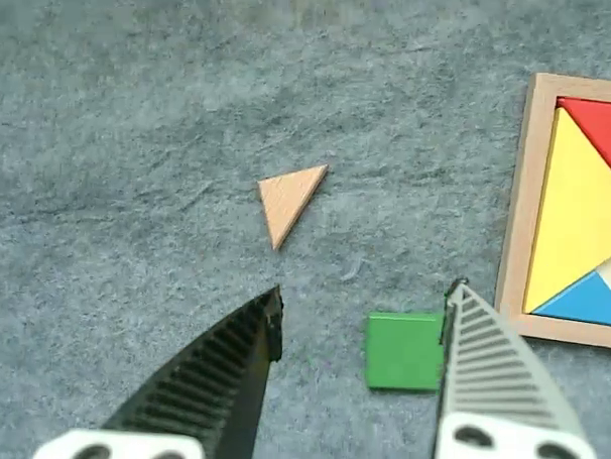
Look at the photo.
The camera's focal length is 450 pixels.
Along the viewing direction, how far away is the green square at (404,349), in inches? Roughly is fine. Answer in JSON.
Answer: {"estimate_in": 8}
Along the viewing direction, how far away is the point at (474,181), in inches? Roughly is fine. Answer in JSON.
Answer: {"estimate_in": 8}
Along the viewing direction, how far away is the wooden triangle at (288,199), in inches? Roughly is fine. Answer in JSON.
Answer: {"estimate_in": 8}
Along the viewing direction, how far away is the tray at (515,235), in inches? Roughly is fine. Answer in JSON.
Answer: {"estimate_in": 8}
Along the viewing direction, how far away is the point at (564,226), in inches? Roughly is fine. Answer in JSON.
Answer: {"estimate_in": 8}
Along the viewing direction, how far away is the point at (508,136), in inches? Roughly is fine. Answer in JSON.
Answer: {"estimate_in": 8}
